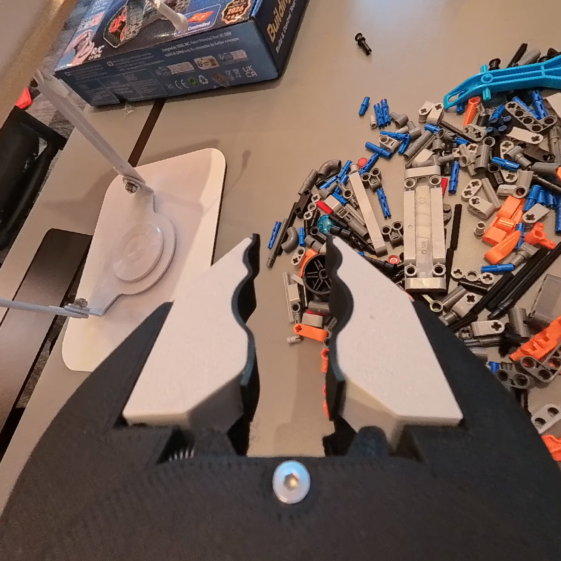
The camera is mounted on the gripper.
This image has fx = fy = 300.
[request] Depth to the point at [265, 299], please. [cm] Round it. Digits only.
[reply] 24
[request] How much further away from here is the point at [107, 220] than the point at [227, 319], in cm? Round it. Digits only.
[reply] 26
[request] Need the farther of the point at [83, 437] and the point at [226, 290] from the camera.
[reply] point at [226, 290]
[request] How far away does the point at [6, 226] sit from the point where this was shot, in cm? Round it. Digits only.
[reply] 106
